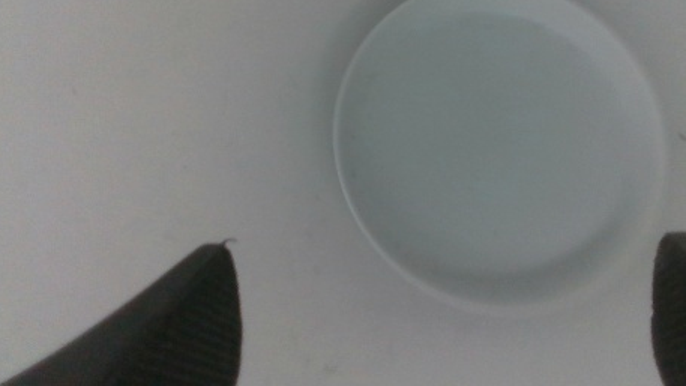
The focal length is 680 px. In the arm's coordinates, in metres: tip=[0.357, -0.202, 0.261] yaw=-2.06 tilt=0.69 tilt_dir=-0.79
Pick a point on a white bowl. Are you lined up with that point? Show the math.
White bowl: pixel (500, 138)
Going straight down, the gripper lands at: (330, 304)
Gap right in the picture ≈ 0.096 m
Gap up in the picture ≈ 0.086 m
Picture right, in the arm's axes = (cos(yaw), sin(yaw)) = (cos(-2.06), sin(-2.06)) = (-0.470, -0.883)
Picture up, in the arm's axes = (-sin(yaw), cos(yaw)) = (0.883, -0.470)
Move = gap right × picture right + gap up × picture up = 0.096 × (-0.470, -0.883) + 0.086 × (0.883, -0.470) = (0.031, -0.125) m
Goal = tip + move = (0.357, -0.202) + (0.031, -0.125) = (0.388, -0.327) m
Distance to move = √(0.031² + (-0.125)²) = 0.129 m
Lined up (within 0.02 m)? 0.129 ≥ 0.02, so no
